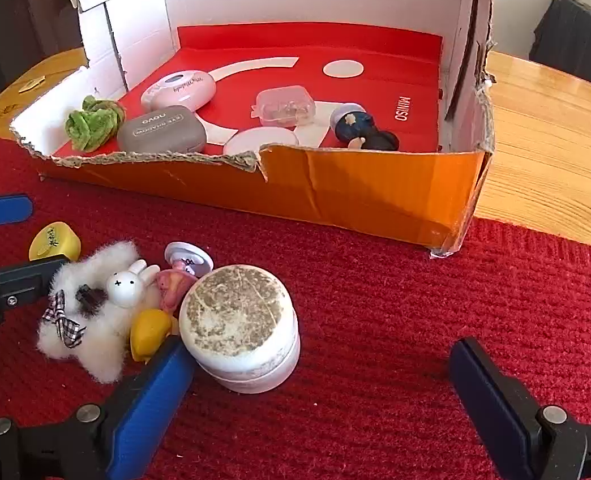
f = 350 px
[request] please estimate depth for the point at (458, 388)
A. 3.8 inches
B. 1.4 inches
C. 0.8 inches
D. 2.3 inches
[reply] A
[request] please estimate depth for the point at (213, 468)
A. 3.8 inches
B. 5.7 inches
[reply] A
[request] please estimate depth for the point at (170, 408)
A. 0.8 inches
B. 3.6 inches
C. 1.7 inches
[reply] B
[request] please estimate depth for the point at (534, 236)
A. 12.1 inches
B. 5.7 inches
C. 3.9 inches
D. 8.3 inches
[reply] B
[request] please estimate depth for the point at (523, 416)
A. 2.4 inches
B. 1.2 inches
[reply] A
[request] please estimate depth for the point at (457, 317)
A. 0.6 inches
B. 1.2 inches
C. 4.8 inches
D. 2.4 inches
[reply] C
